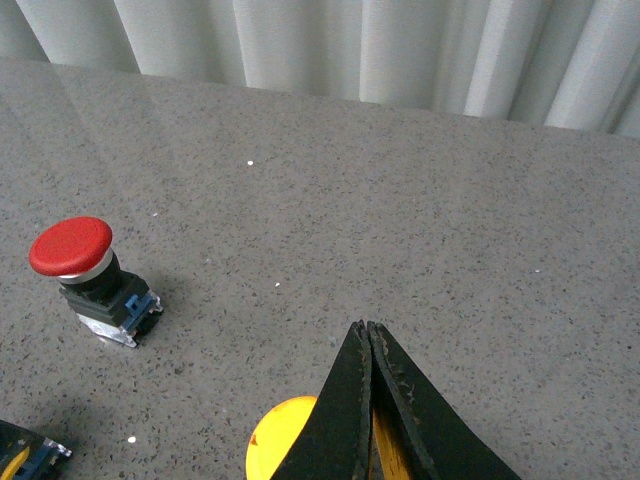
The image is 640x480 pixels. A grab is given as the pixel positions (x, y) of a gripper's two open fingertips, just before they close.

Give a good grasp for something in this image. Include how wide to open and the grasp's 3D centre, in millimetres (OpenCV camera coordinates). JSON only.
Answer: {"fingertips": [[38, 310], [145, 247]], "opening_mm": 61, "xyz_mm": [-124, 18, 218]}

